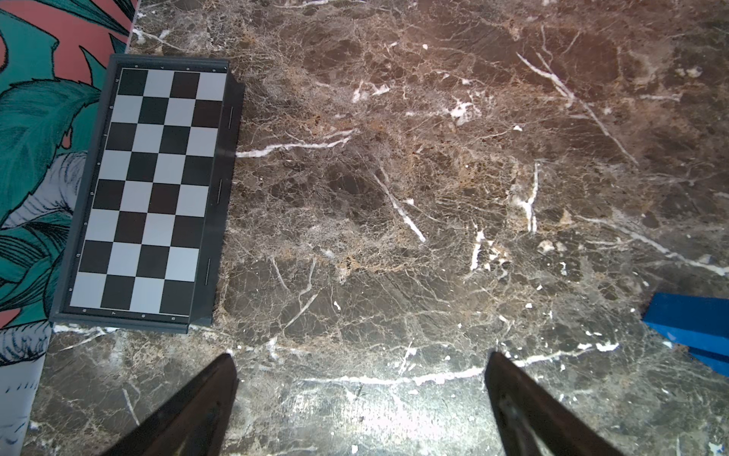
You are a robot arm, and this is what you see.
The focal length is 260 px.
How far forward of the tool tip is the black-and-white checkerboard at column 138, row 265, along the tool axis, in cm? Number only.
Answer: 12.7
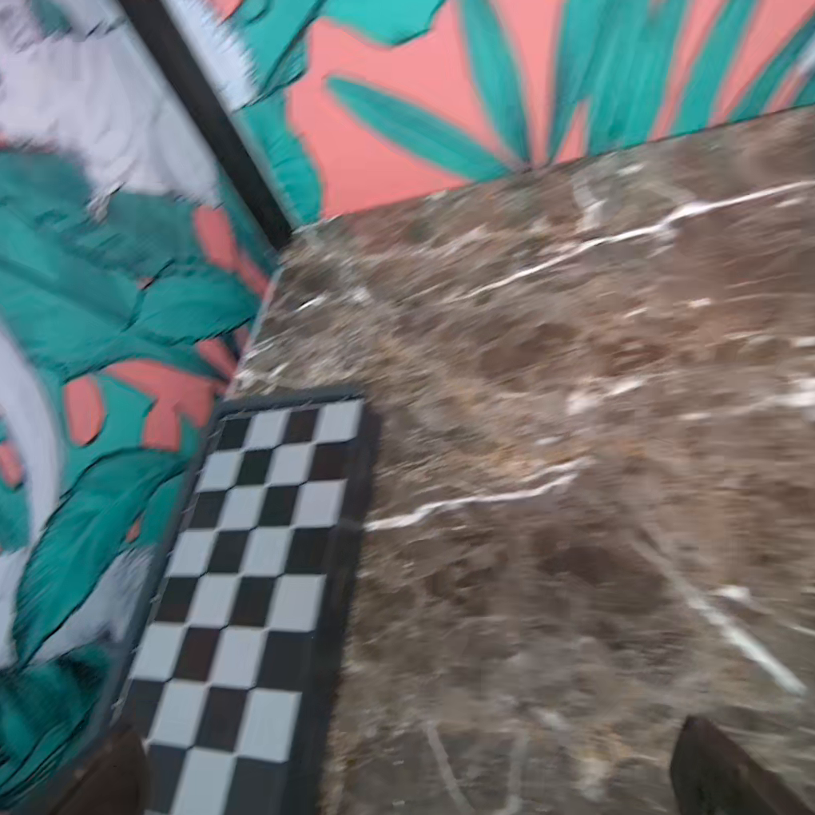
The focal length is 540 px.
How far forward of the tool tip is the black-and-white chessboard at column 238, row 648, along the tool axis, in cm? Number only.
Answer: 14.4
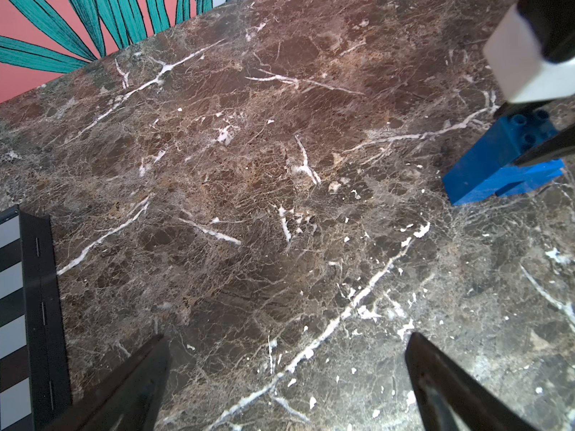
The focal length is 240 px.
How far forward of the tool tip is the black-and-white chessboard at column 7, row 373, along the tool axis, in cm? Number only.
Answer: 7.1
